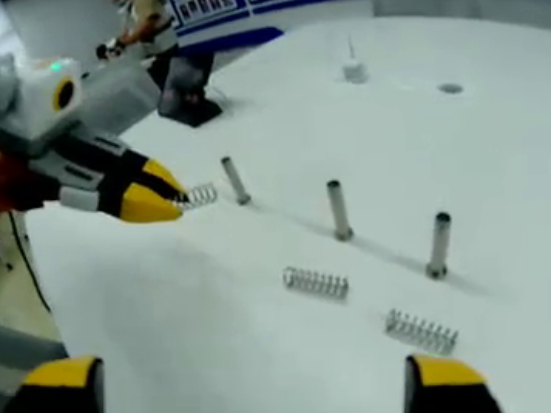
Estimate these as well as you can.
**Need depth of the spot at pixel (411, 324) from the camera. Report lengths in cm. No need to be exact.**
20 cm

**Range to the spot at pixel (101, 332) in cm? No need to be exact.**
28 cm

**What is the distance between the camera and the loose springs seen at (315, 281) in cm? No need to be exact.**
26 cm

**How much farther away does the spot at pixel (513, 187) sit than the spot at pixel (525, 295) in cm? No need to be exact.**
8 cm

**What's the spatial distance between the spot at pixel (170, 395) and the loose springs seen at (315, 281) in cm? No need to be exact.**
15 cm

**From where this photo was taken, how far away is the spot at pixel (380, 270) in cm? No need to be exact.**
25 cm

